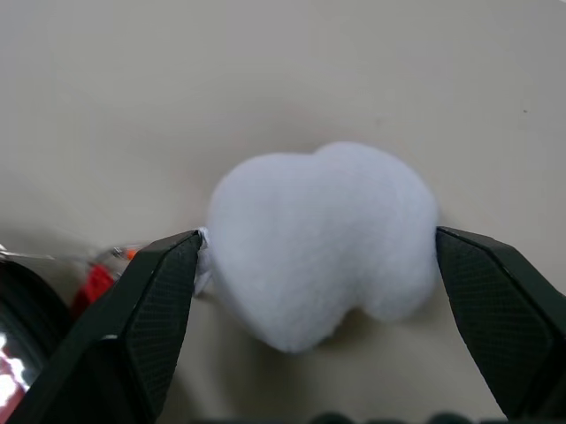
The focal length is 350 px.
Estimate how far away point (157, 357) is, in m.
0.069
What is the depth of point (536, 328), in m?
0.061
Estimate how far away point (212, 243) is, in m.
0.091
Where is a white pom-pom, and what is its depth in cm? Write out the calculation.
Location: (323, 238)
Endpoints: (212, 265), (436, 227)
Size in pixels = sqrt((436 - 212)^2 + (265 - 227)^2) = 227 px
Actual size ≈ 6.0 cm
Distance from the camera = focal length * actual size / size in pixels = 350 * 6.0 / 227 = 9.3 cm
